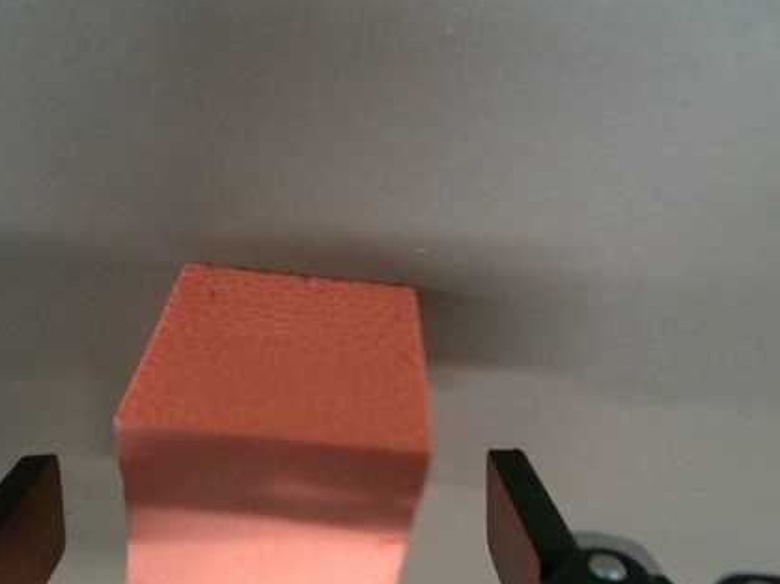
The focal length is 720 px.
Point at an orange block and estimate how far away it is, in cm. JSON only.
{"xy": [275, 420], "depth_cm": 14.3}
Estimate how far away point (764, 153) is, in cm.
16.6
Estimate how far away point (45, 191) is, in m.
0.184
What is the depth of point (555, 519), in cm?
12.1
